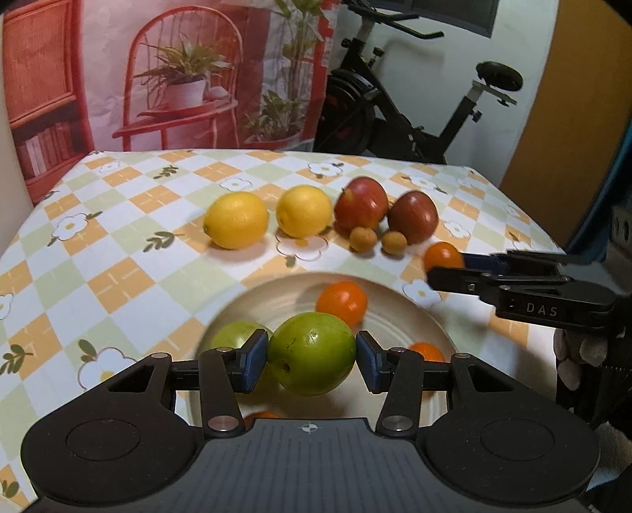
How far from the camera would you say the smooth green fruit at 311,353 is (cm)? 13.2 cm
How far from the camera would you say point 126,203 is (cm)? 32.8 cm
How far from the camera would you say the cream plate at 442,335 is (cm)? 21.6 cm
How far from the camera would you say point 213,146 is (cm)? 92.3 cm
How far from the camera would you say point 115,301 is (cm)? 22.2 cm
